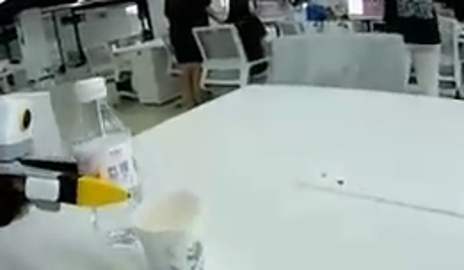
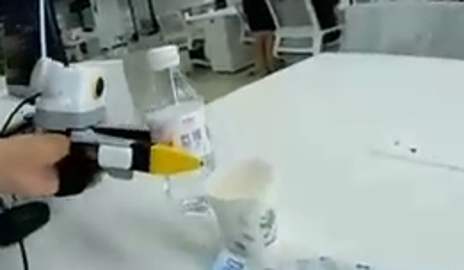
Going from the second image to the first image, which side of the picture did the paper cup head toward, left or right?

Left.

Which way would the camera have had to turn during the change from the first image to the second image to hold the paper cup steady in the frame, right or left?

Right.

